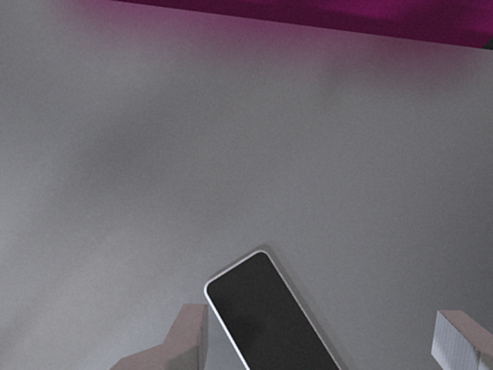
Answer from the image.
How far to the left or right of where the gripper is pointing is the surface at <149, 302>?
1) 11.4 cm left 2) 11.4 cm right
1
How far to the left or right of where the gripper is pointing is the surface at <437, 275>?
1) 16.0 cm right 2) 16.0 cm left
1
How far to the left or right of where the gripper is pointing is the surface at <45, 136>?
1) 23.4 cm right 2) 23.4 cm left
2
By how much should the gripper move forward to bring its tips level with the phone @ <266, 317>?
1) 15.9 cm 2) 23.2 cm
1
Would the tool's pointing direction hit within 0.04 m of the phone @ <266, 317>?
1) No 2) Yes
1
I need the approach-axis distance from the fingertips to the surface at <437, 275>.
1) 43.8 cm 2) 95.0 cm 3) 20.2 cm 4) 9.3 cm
3
